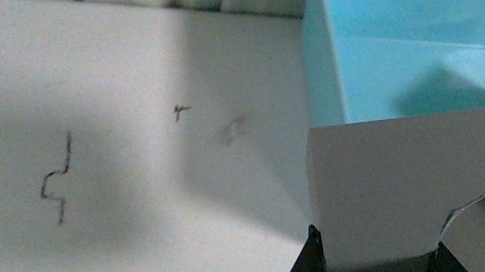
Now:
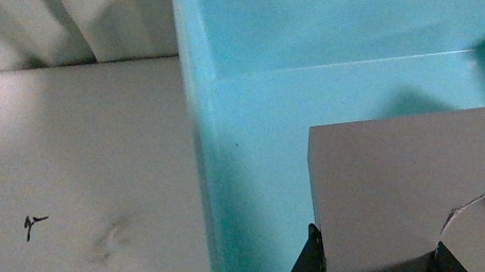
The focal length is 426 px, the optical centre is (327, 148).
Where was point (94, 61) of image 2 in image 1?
[219, 9]
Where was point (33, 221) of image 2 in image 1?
[180, 109]
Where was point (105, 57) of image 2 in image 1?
[231, 9]
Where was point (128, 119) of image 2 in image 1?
[244, 54]
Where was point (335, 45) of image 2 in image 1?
[397, 24]
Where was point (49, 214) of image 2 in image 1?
[191, 106]
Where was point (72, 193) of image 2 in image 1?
[205, 96]
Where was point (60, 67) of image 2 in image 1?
[196, 10]
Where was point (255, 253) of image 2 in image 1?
hidden
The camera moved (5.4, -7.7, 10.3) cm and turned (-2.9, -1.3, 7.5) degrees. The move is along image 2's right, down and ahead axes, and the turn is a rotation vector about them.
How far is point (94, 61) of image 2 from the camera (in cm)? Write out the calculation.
Same point in image 1: (219, 9)
Lens distortion: small
Corrected for the turn = (219, 9) rotated by (2.9, 1.3, -7.5) degrees = (209, 1)
Shift in x = 209 - 94 = 115 px
Pixels from centre = 209 - 327 = -118 px
Depth = (focal length * move right - pixels from centre * move ahead) / shift = (426 * 5.4 - (-118) * 10.3) / 115 = (2300.4 - (-1215.4)) / 115 = 3515.8 / 115 = 30.6 cm
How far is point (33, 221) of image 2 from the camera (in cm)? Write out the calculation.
Same point in image 1: (180, 109)
Lens distortion: small
Corrected for the turn = (180, 109) rotated by (2.9, 1.3, -7.5) degrees = (185, 106)
Shift in x = 185 - 33 = 152 px
Pixels from centre = 185 - 327 = -142 px
Depth = (focal length * move right - pixels from centre * move ahead) / shift = (426 * 5.4 - (-142) * 10.3) / 152 = (2300.4 - (-1462.6)) / 152 = 3763 / 152 = 24.8 cm
